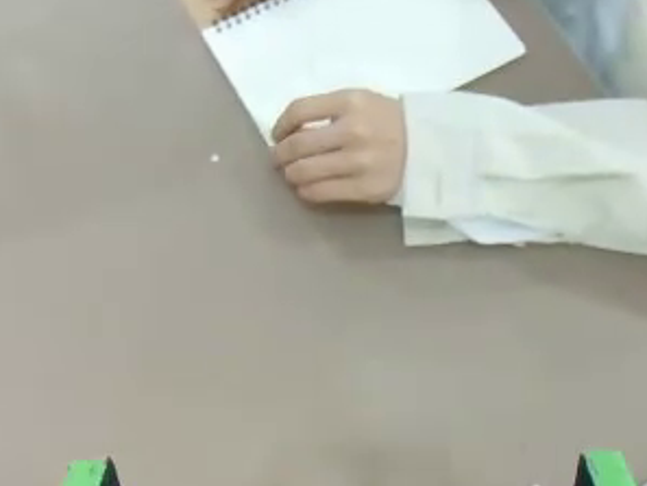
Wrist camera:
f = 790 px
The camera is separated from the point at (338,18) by twenty-four inches.
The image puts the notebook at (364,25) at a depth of twenty-four inches.
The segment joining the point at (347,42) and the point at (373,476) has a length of thirteen inches.
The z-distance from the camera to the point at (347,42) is twenty-three inches.
